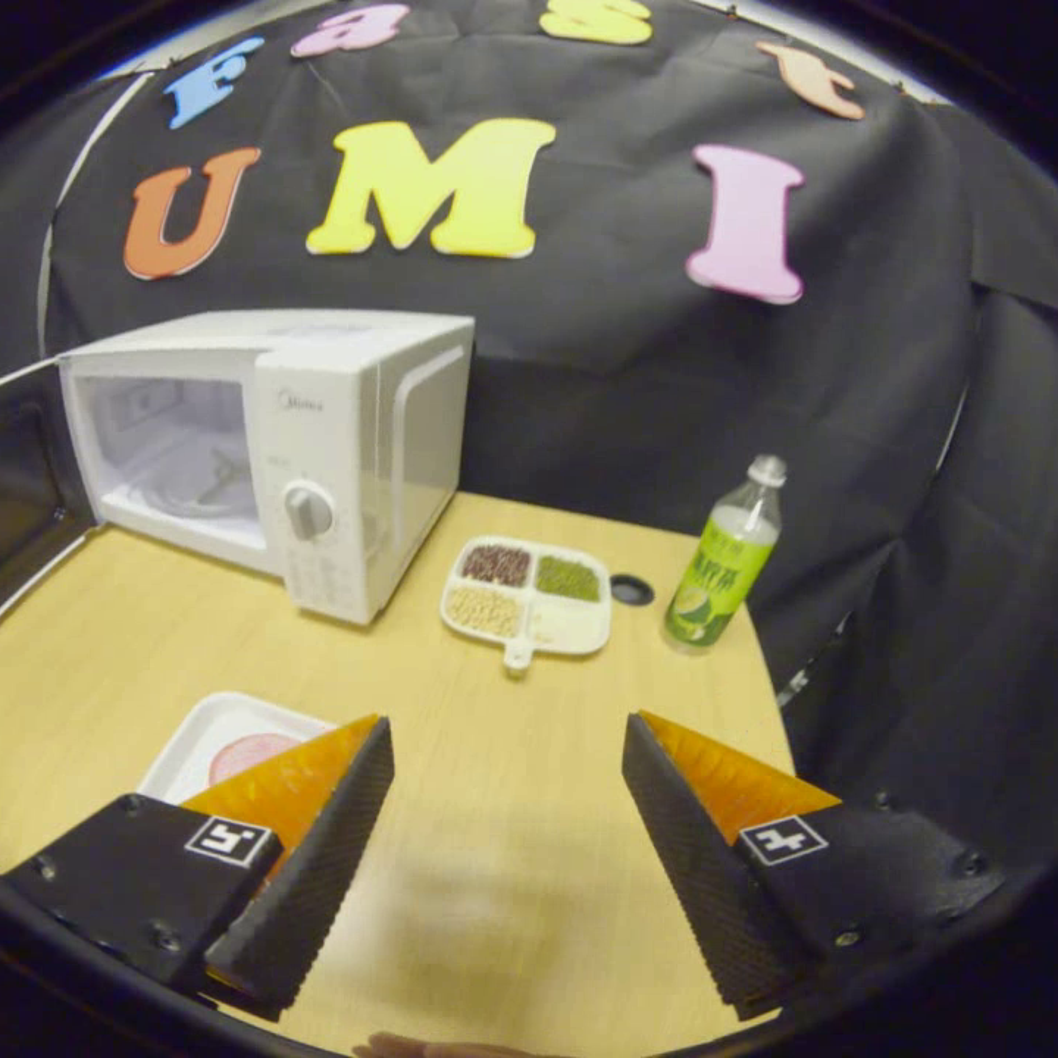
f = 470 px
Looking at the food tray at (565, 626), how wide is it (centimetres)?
Best guess: 16.1 centimetres.
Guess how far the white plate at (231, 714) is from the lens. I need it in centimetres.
Around 28.9 centimetres.
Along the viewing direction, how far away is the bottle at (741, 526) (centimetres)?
About 33.4 centimetres from the camera.
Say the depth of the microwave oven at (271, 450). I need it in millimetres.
The microwave oven at (271, 450) sits about 286 millimetres away.
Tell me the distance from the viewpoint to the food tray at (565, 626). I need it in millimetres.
About 412 millimetres.
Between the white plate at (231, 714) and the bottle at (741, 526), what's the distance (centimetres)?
Close to 42.6 centimetres.
